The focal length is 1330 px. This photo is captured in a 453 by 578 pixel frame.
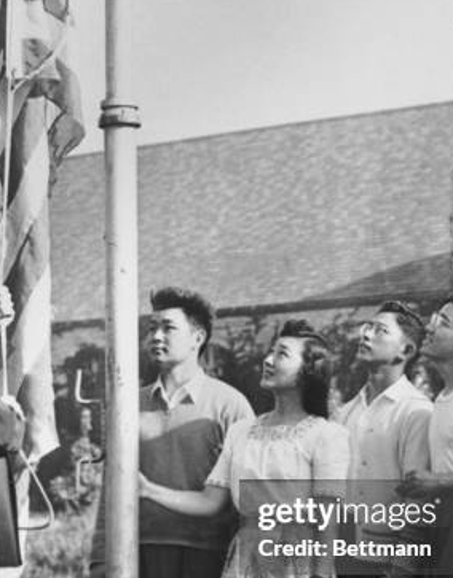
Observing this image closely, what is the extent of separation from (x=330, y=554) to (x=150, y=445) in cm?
70

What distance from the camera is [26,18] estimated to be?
15.4 ft

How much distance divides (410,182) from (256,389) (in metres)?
10.7

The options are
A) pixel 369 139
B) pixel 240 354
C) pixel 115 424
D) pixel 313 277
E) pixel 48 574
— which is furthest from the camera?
pixel 369 139

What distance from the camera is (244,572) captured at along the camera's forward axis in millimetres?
3892

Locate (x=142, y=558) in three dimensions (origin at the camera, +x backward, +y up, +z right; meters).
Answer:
(-4.06, -0.83, -0.26)

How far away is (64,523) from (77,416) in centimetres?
126

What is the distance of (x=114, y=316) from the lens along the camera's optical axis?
3.72 m

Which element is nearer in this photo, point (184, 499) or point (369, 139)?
point (184, 499)

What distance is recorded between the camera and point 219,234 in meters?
16.1

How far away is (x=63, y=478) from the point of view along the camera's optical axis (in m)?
10.6

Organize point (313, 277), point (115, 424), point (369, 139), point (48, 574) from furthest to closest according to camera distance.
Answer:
point (369, 139)
point (313, 277)
point (48, 574)
point (115, 424)

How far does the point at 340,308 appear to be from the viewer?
1480 centimetres

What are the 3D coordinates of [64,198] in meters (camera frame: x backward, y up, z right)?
(-14.37, 0.97, -1.73)

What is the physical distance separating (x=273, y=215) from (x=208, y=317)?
11689mm

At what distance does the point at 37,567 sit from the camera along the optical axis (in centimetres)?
828

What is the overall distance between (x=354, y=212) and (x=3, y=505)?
13.0 metres

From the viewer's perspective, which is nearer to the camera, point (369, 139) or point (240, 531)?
point (240, 531)

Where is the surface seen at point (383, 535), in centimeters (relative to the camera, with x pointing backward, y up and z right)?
(-392, -74, 47)

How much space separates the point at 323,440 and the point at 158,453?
572mm

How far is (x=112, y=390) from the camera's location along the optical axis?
3.71m

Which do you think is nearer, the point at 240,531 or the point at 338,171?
the point at 240,531

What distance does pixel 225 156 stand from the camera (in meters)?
17.7
